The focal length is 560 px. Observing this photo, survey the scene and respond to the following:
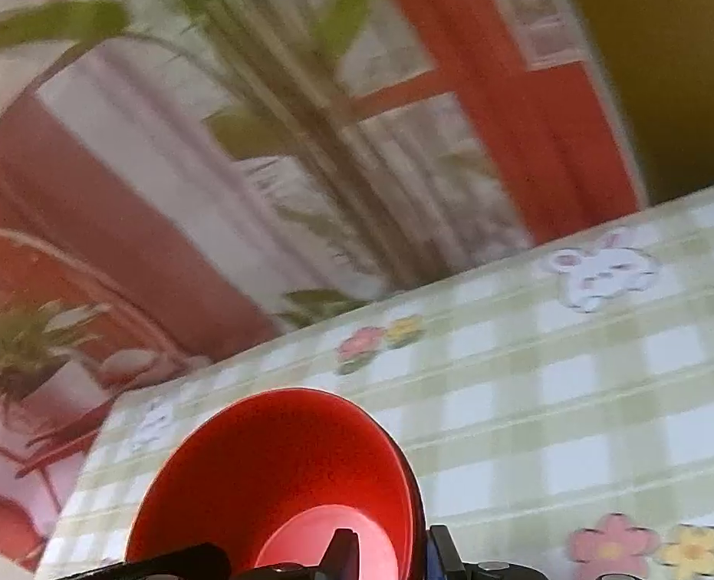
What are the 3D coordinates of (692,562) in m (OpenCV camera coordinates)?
(0.148, 0.113, 0.201)

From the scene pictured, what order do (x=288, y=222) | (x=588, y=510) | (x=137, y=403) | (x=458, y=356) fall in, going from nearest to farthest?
(x=588, y=510)
(x=458, y=356)
(x=288, y=222)
(x=137, y=403)

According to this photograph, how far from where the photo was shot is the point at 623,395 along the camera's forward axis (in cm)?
29.5

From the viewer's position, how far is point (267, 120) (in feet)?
1.535

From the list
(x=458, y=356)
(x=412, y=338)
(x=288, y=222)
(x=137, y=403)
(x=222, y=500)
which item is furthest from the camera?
(x=137, y=403)

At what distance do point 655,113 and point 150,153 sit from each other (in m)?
0.425

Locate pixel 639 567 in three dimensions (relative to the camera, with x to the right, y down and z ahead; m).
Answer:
(0.128, 0.119, 0.215)

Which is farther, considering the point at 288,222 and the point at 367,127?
the point at 288,222

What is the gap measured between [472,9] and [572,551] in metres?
0.362

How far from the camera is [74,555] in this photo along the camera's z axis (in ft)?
1.630

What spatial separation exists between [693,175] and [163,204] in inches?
18.75

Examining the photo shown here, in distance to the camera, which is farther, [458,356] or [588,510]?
[458,356]

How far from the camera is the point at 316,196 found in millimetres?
515

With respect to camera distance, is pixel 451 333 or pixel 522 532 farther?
pixel 451 333

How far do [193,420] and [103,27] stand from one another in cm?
37.8

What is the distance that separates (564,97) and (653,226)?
11.9 cm

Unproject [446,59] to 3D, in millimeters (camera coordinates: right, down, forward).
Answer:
(65, -178, 414)

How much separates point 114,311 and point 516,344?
1.505 ft

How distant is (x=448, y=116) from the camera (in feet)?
1.462

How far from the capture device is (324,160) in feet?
1.605

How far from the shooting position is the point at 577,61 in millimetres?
391

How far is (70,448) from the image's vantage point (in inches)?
31.39

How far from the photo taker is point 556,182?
459 millimetres
